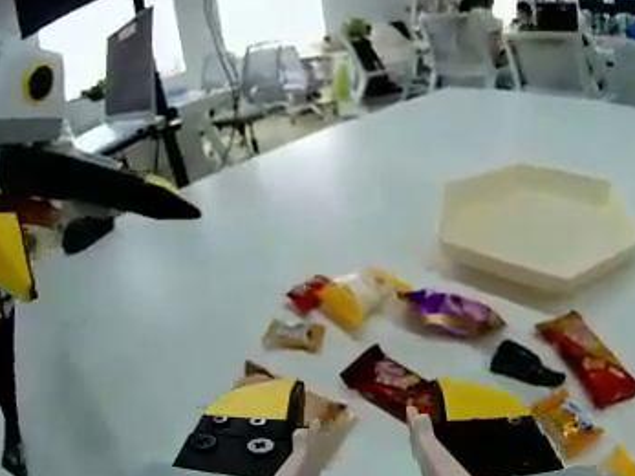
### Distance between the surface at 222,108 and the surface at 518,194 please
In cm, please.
257.8 cm

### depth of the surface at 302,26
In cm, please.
489.1 cm

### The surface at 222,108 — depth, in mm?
2639 mm

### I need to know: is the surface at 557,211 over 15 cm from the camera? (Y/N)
Y

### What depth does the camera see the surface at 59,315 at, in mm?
366 mm

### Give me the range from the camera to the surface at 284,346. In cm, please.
28.5 cm

